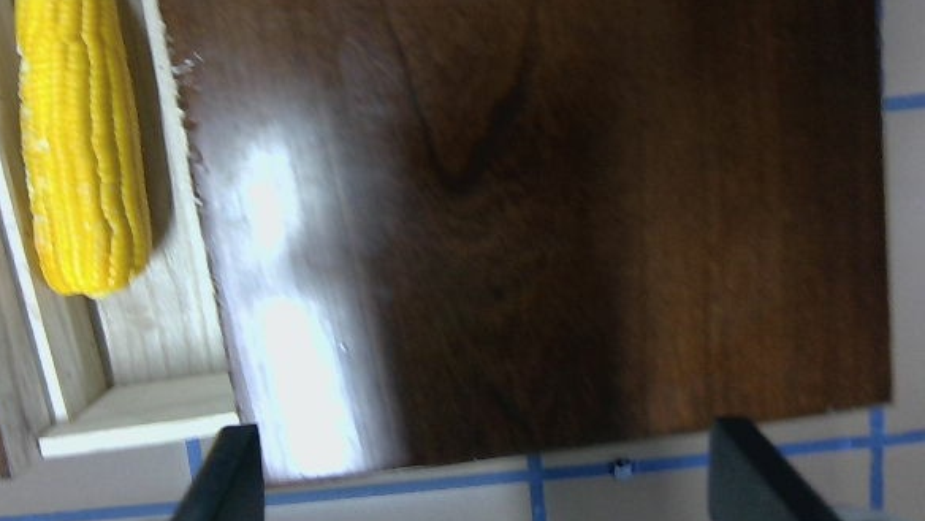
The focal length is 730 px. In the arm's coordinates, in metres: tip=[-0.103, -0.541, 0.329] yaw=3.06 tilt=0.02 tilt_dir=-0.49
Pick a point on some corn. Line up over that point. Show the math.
Corn: pixel (78, 108)
Spot straight below the gripper: (461, 287)
Error right in the picture ≈ -0.163 m
Error up in the picture ≈ 0.071 m
Picture right, in the arm's axes = (cos(yaw), sin(yaw)) = (cos(3.06), sin(3.06)) = (-0.997, 0.082)
Picture up, in the arm's axes = (-sin(yaw), cos(yaw)) = (-0.082, -0.997)
Move = error right × picture right + error up × picture up = -0.163 × (-0.997, 0.082) + 0.071 × (-0.082, -0.997) = (0.157, -0.084) m
Goal = tip + move = (-0.103, -0.541) + (0.157, -0.084) = (0.054, -0.625) m
Distance to move = √(0.157² + (-0.084)²) = 0.178 m
Lined up before moving (within 0.02 m)? 0.178 ≥ 0.02, so no
